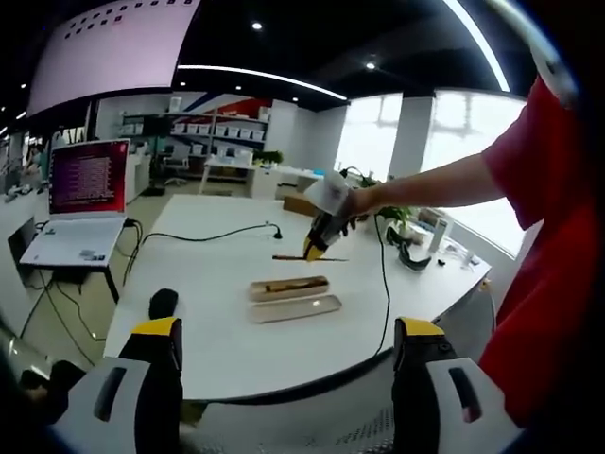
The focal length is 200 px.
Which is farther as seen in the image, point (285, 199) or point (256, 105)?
point (256, 105)

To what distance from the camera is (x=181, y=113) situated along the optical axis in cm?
448.0

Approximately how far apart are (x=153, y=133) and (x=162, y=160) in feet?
4.031

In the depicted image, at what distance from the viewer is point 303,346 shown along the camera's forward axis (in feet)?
1.220

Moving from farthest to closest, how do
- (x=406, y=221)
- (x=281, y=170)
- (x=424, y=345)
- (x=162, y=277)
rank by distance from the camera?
1. (x=281, y=170)
2. (x=406, y=221)
3. (x=162, y=277)
4. (x=424, y=345)

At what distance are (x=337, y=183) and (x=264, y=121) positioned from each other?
5.964 meters

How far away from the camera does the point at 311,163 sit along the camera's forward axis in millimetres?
5857

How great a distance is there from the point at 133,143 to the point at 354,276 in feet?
21.423

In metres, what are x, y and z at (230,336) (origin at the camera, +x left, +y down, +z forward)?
(0.135, 0.222, 0.357)

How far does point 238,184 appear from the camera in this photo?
4933mm

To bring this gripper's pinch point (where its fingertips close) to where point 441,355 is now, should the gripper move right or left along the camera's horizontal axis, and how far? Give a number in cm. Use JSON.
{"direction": "right", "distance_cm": 6.8}

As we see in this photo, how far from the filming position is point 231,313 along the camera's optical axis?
41.8 cm

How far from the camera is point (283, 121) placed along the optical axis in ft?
18.154

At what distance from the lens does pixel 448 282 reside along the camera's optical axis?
74.0cm

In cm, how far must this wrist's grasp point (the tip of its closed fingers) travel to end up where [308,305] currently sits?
40.8

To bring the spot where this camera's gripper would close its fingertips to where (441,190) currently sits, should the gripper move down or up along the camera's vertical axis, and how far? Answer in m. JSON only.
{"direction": "up", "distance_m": 0.117}

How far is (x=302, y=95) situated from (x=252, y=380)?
6534 mm

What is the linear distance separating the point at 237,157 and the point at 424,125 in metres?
3.294

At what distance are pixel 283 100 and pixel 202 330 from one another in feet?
21.441

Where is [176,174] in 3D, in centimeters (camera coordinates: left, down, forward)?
(316.4, -144.7, 450.2)

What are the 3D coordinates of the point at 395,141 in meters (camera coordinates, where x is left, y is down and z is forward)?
(-1.686, -1.474, 2.834)

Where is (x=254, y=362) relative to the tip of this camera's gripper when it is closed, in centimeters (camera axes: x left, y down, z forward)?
(7.4, 20.2, 18.8)

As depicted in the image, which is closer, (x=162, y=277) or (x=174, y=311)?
(x=174, y=311)

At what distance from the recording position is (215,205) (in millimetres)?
1069

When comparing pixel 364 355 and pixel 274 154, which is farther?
pixel 274 154

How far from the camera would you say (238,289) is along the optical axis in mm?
501

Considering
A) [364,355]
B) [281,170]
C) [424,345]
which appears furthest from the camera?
[281,170]
